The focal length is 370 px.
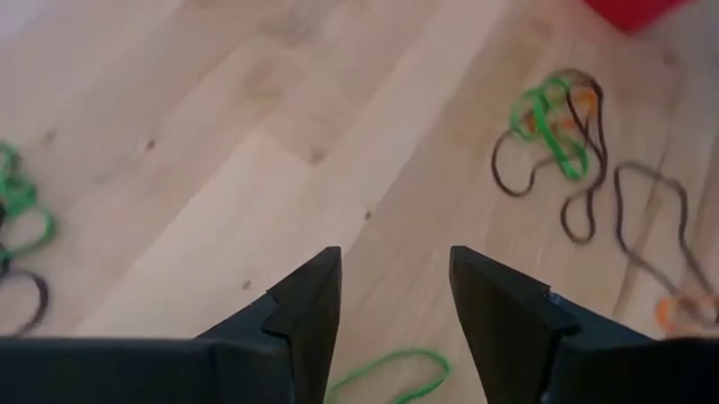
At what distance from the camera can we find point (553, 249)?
0.265 metres

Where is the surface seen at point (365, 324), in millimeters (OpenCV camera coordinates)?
(2, 71, 217)

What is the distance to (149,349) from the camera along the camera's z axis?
0.115ft

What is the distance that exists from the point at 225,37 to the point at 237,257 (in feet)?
0.497

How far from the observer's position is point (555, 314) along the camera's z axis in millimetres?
66

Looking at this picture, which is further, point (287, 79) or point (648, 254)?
point (648, 254)

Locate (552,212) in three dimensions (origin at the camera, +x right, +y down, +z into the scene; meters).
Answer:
(0.143, 0.005, 0.273)

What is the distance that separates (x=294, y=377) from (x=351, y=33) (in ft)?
0.873

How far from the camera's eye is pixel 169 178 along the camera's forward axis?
213 mm

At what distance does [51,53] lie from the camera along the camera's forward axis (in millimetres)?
216

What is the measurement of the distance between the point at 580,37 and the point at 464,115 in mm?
165

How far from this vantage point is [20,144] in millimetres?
199

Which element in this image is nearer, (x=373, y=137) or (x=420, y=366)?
(x=420, y=366)

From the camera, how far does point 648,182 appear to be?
307 millimetres

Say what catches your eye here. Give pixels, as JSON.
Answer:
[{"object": "green band", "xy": [387, 376]}]

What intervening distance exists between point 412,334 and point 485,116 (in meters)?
0.174

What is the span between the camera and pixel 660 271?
283mm

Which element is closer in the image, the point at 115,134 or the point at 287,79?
the point at 115,134
